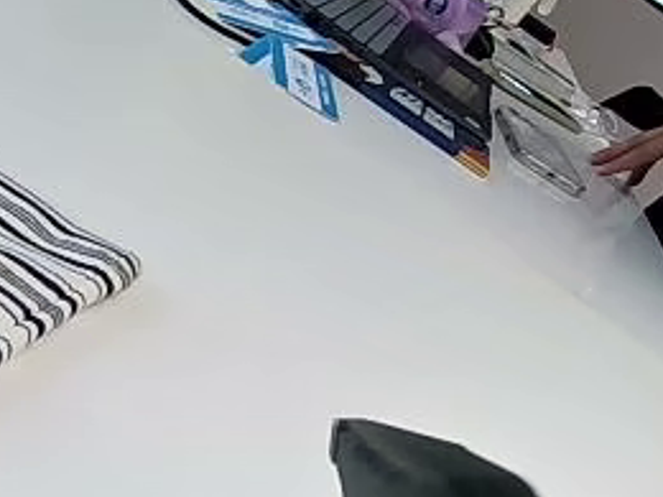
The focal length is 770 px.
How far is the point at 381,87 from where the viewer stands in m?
0.735

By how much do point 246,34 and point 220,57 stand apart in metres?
0.096

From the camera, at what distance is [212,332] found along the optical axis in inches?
10.53

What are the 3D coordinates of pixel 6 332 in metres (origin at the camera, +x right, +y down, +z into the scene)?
(-0.084, 0.020, 0.191)

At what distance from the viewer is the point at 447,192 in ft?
1.982

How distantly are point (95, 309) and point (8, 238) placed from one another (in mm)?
35

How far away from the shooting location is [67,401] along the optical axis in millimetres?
196

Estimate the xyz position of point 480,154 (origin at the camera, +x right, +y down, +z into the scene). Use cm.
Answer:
(12.9, -8.0, 77.5)

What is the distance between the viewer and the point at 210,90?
0.470m

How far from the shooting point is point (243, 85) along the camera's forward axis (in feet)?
1.681

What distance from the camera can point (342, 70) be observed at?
2.312 feet

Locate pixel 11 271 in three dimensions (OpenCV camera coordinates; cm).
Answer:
(-9.1, 0.5, 21.3)

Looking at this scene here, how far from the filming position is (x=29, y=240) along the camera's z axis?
238 millimetres

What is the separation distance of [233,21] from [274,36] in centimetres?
3.9

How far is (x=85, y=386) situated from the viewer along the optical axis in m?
0.205
